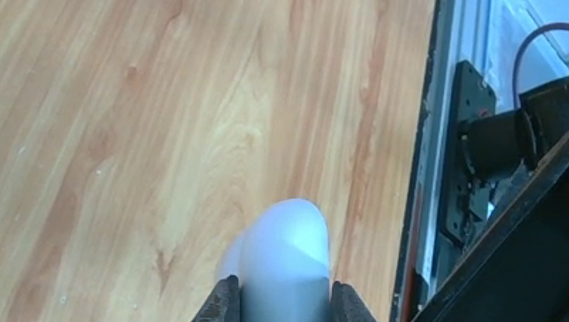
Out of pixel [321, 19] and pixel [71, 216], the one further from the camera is pixel [321, 19].
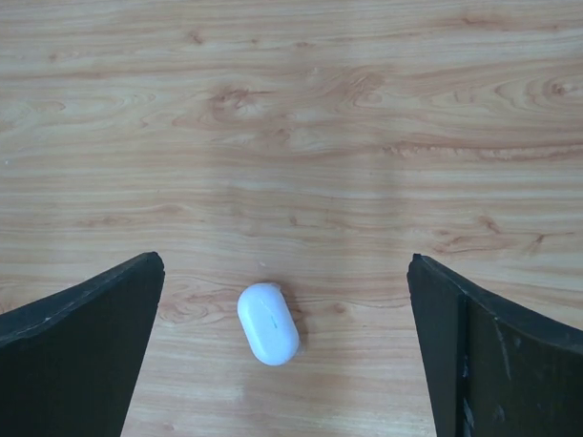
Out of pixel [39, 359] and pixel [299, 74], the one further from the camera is pixel [299, 74].
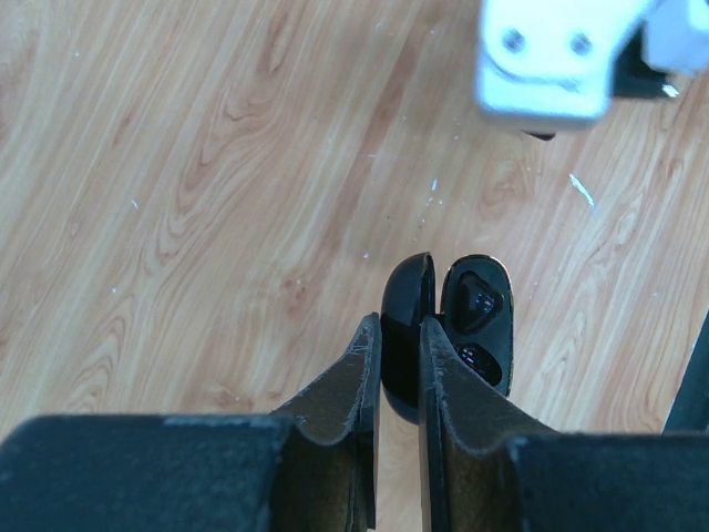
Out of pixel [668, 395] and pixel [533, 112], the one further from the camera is pixel [668, 395].
